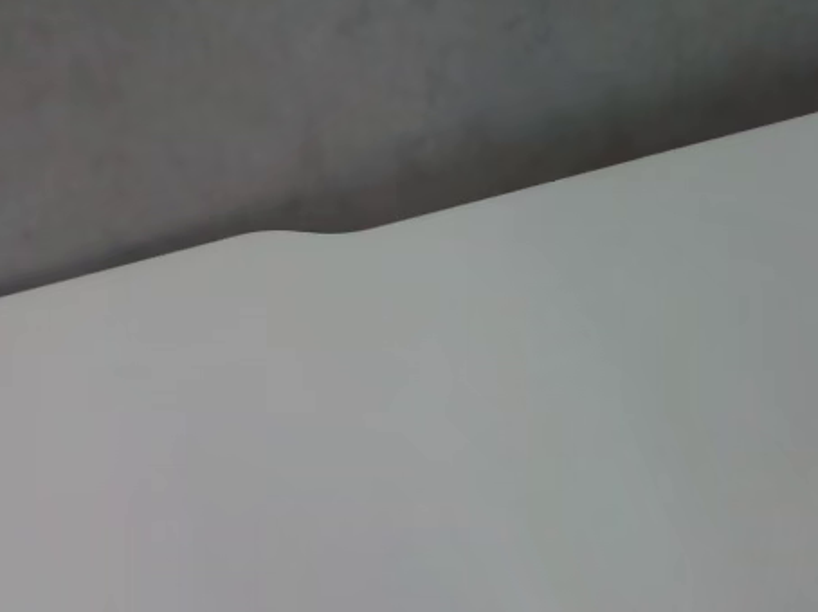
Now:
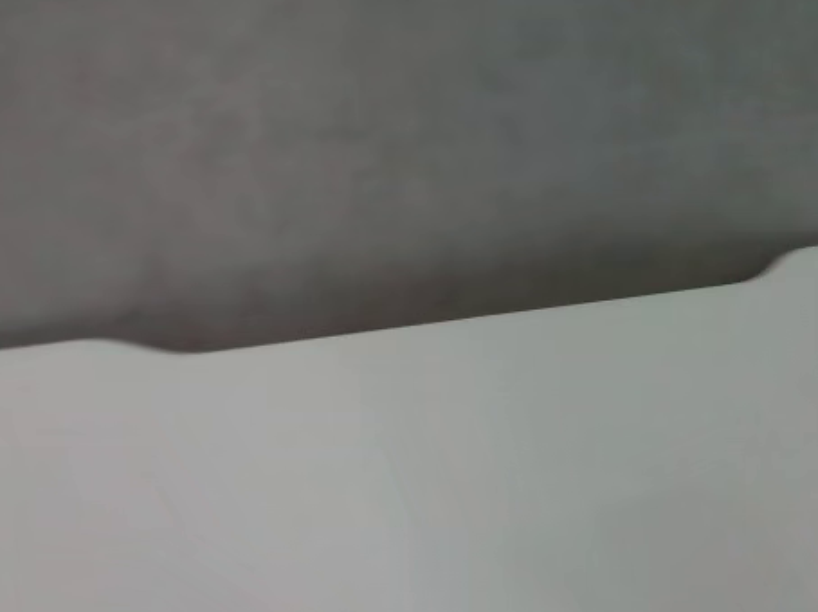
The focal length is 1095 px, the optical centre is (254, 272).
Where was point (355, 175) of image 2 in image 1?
[499, 24]
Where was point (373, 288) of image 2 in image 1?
[532, 140]
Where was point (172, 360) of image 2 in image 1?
[338, 237]
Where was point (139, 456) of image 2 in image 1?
[321, 327]
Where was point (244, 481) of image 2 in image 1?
[427, 337]
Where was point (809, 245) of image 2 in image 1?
out of view
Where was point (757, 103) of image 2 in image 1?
out of view
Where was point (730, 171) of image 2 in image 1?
out of view
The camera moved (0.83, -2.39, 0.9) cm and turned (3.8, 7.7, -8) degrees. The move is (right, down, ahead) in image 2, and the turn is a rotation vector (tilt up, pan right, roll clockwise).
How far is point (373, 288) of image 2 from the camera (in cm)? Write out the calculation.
In image 1: (532, 140)
Lens distortion: small
Without the rotation = (532, 140) rotated by (-3.8, -7.7, 8) degrees = (389, 244)
Parallax in y = 244 - 288 = -44 px
Pixels from centre = 244 - 272 = -28 px
Depth = (focal length · move down - pixels from centre · move ahead) / parallax = (1095 · (-2.39) - (-28) · 0.9) / (-44) = (-2617.05 - (-25.2)) / (-44) = -2591.85 / (-44) = 58.9 cm
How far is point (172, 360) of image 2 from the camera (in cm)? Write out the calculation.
In image 1: (338, 237)
Lens distortion: small
Without the rotation = (338, 237) rotated by (-3.8, -7.7, 8) degrees = (190, 311)
Parallax in y = 311 - 360 = -49 px
Pixels from centre = 311 - 272 = 39 px
Depth = (focal length · move down - pixels from centre · move ahead) / parallax = (1095 · (-2.39) - 39 · 0.9) / (-49) = (-2617.05 - 35.1) / (-49) = -2652.15 / (-49) = 54.1 cm
